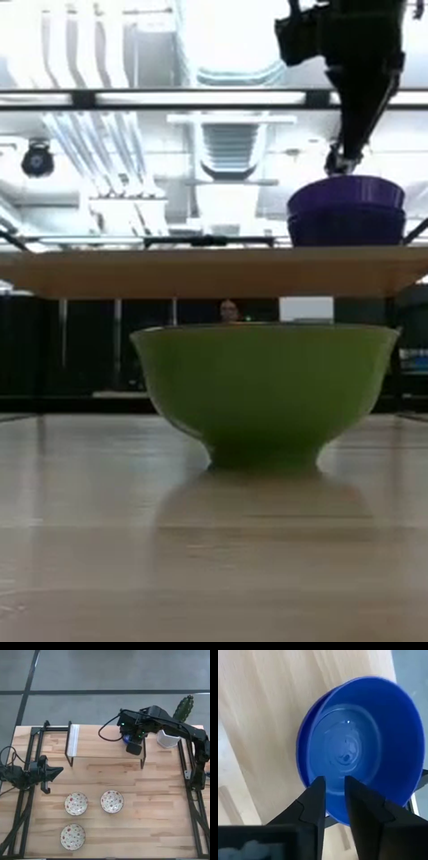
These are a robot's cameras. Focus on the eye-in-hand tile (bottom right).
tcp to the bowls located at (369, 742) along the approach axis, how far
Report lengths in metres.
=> 0.098 metres from the fingertips.
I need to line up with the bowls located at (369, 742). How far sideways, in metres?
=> Something like 0.040 metres to the right.
